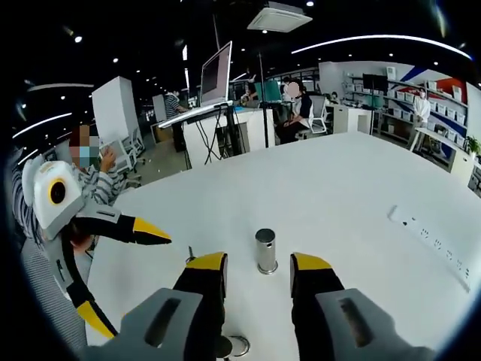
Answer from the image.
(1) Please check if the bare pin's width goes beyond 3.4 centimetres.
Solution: no
